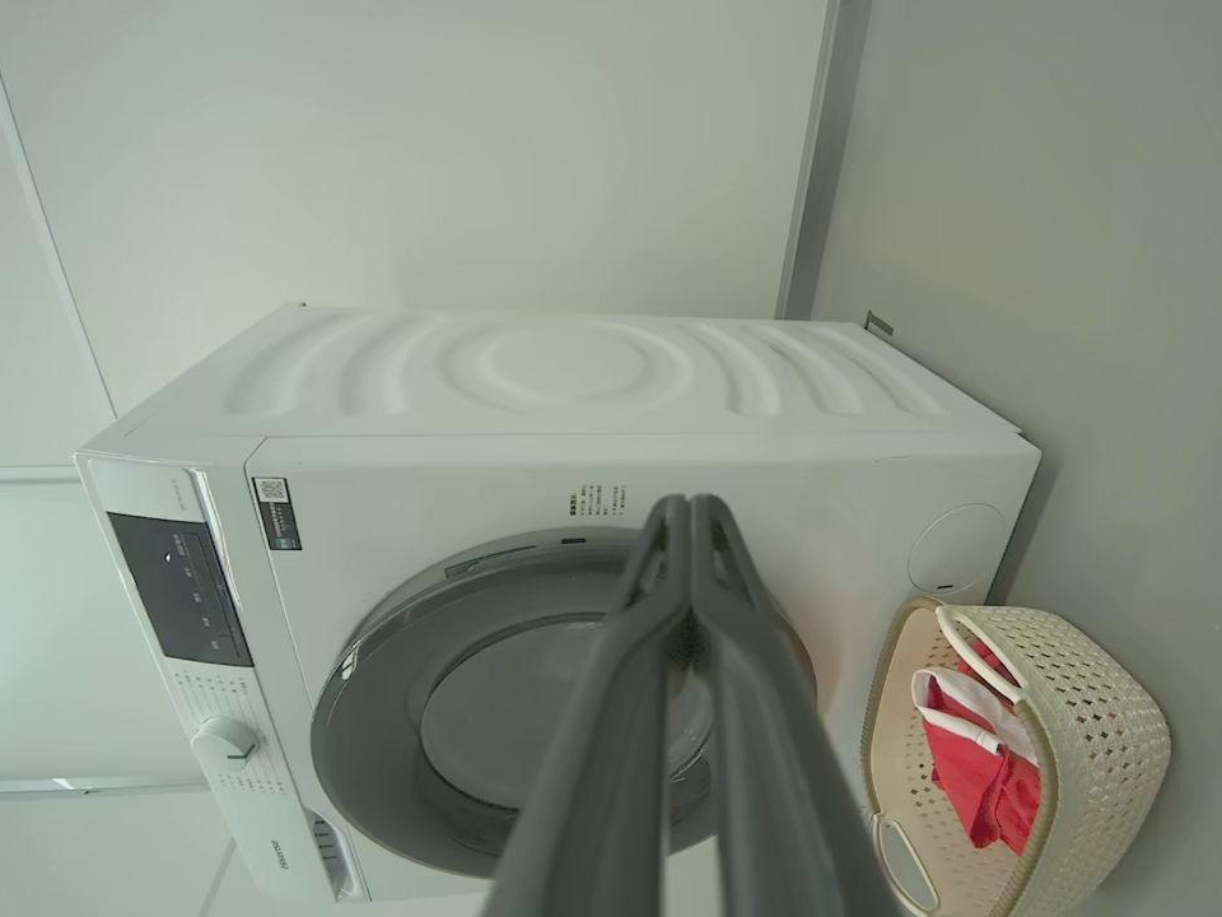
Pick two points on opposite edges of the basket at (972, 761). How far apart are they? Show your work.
Real span ≈ 26.2 cm
Opposite edges: (863, 750), (1159, 782)
Span in pixels = √((1159 − 863)² + (782 − 750)²) = 298 px
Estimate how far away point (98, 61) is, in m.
0.824
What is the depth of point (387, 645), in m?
0.548
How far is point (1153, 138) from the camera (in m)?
0.494
